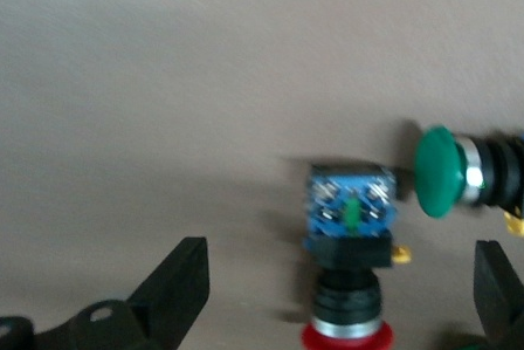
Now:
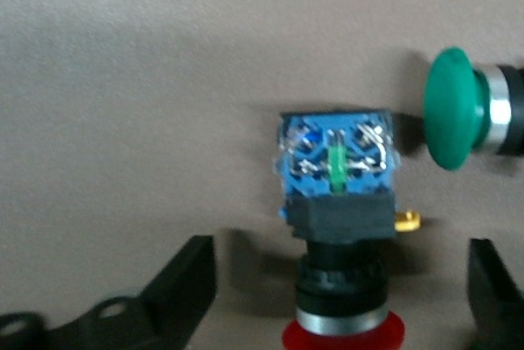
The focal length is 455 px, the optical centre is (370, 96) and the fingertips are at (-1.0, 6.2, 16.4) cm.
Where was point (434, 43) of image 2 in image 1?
[425, 116]
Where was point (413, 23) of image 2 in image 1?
[409, 99]
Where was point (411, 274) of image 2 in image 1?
[397, 290]
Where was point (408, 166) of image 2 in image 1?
[401, 209]
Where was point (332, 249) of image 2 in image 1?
[344, 274]
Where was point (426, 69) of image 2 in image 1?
[418, 135]
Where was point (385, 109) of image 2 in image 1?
[385, 165]
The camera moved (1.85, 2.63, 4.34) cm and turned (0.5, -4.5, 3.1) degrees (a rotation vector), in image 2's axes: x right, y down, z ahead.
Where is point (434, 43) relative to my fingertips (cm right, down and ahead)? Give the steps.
Match in image 1: (425, 116)
Lens distortion: small
Corrected for the turn = (425, 116) rotated by (-0.5, 4.5, -3.1) degrees = (463, 116)
Disparity in y = 116 - 43 = 73 px
Pixels from centre = 116 - 96 = 20 px
Depth = (focal length * move down - pixels from centre * move ahead) / disparity = (455 * 2.63 - 20 * 4.34) / 73 = (1196.65 - 86.8) / 73 = 1109.85 / 73 = 15.2 cm
Right of the camera = (x - centre x) * depth / focal length = (434 - 370) * 15.2 / 455 = 2.1 cm
Down from the camera = (y - centre y) * depth / focal length = (43 - 96) * 15.2 / 455 = -1.8 cm
From the fingertips = (right, down, depth) - fingertips = (2.1, -1.8, 15.2) - (-1.0, 6.2, 16.4) = (3.1, -8.0, -1.2) cm
Would closing now pinch that exact spot? no
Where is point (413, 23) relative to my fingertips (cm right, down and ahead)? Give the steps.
Match in image 1: (409, 99)
Lens distortion: small
Corrected for the turn = (409, 99) rotated by (-0.5, 4.5, -3.1) degrees = (446, 100)
Disparity in y = 100 - 23 = 77 px
Pixels from centre = 100 - 96 = 4 px
Depth = (focal length * move down - pixels from centre * move ahead) / disparity = (455 * 2.63 - 4 * 4.34) / 77 = (1196.65 - 17.36) / 77 = 1179.29 / 77 = 15.3 cm
Right of the camera = (x - centre x) * depth / focal length = (413 - 370) * 15.3 / 455 = 1.4 cm
Down from the camera = (y - centre y) * depth / focal length = (23 - 96) * 15.3 / 455 = -2.5 cm
From the fingertips = (right, down, depth) - fingertips = (1.4, -2.5, 15.3) - (-1.0, 6.2, 16.4) = (2.4, -8.7, -1.1) cm
Would closing now pinch that exact spot? no
